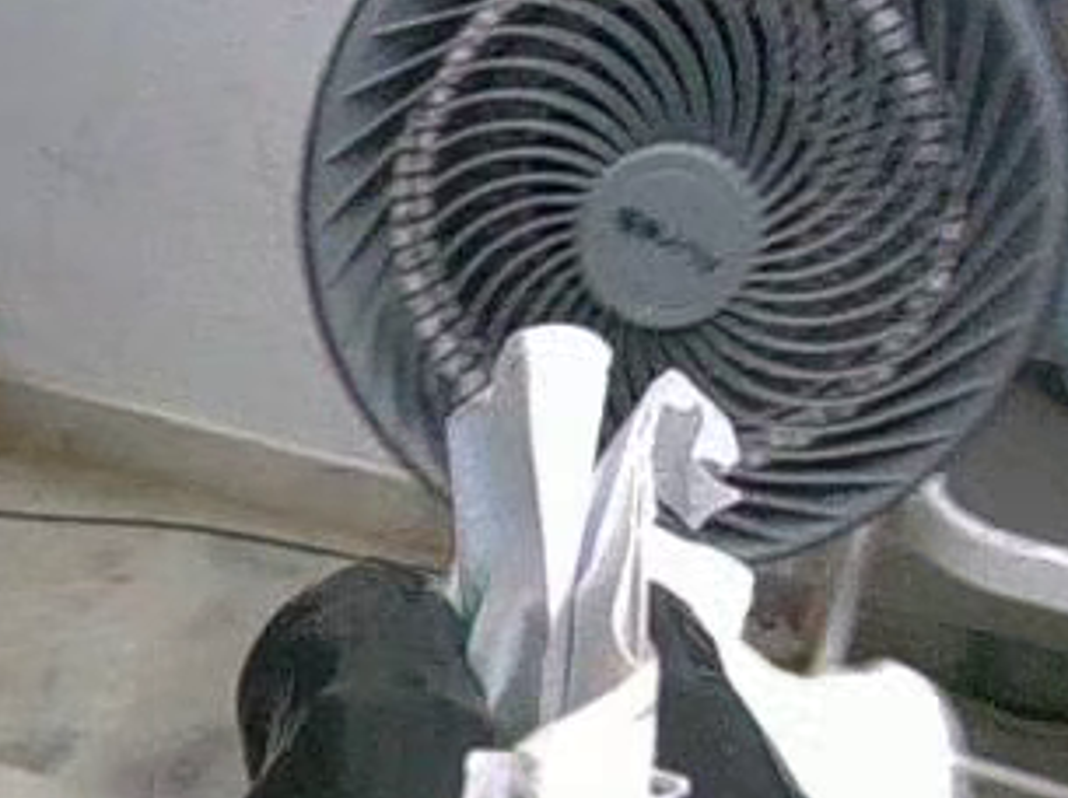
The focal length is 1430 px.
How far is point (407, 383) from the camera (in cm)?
52.5
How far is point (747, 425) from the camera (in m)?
0.500
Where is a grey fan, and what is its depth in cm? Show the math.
Pixel: (702, 92)
Opposite edges: (323, 77), (1058, 254)
Apparent size = sqrt((1058 - 323)^2 + (254 - 77)^2) = 756 px
Real size ≈ 24.6 cm
Distance = focal length * real size / apparent size = 1430 * 24.6 / 756 = 46.5 cm
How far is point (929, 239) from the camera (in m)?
0.466
